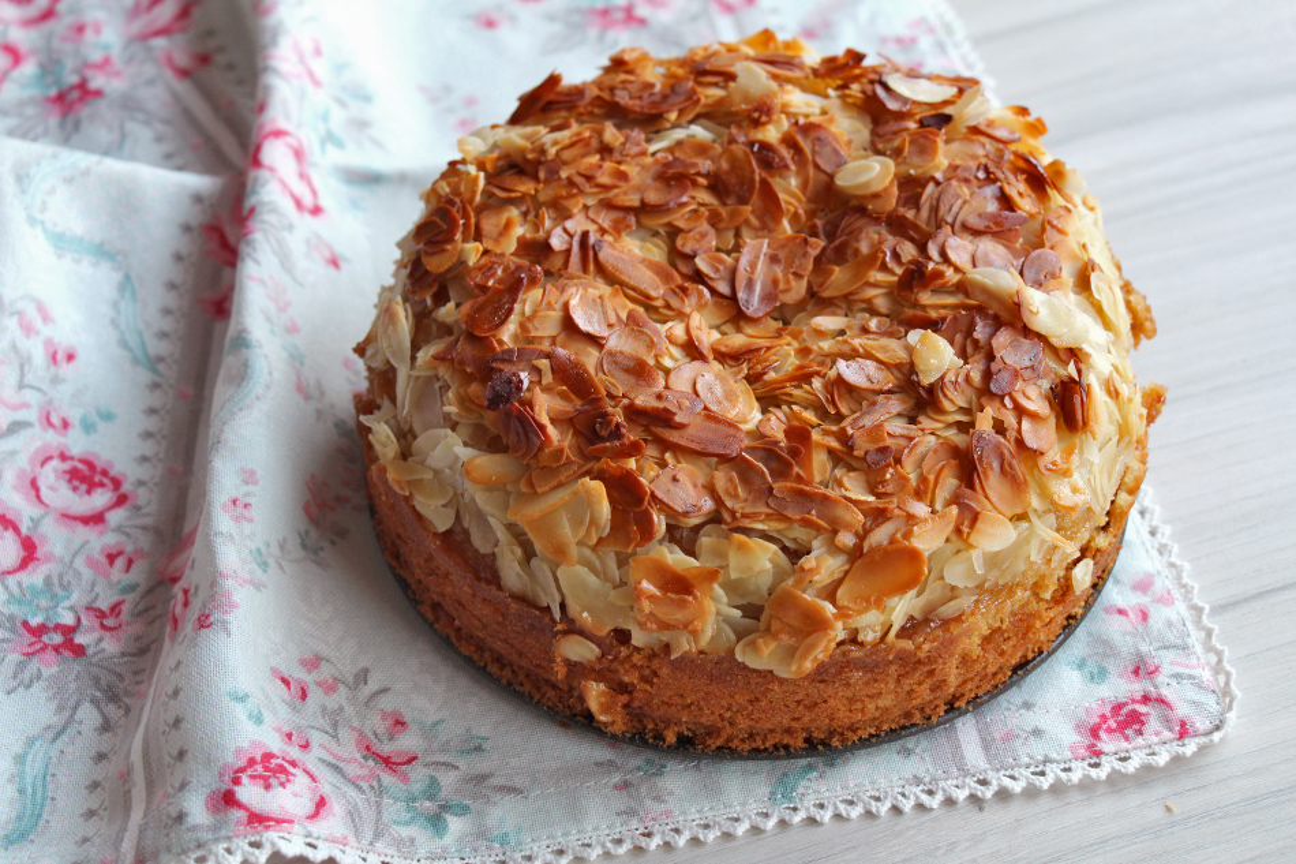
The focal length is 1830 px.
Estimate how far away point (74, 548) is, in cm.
46.2
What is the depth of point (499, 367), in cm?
40.9
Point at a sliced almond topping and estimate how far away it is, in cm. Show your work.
Location: (816, 505)
Edges: (774, 492), (862, 522)
Apparent size = √((862 − 774)² + (522 − 492)²) = 93 px
Actual size ≈ 2.0 cm
Distance = focal length × actual size / apparent size = 1830 × 2.0 / 93 = 39.4 cm
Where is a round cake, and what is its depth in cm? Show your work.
Location: (756, 399)
Edges: (363, 421), (1160, 388)
Apparent size = √((1160 − 363)² + (421 − 388)²) = 798 px
Actual size ≈ 18.2 cm
Distance = focal length × actual size / apparent size = 1830 × 18.2 / 798 = 41.7 cm
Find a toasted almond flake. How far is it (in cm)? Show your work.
Location: (881, 576)
Edges: (836, 601), (922, 554)
Apparent size = √((922 − 836)² + (601 − 554)²) = 98 px
Actual size ≈ 2.1 cm
Distance = focal length × actual size / apparent size = 1830 × 2.1 / 98 = 39.2 cm
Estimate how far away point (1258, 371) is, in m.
0.521
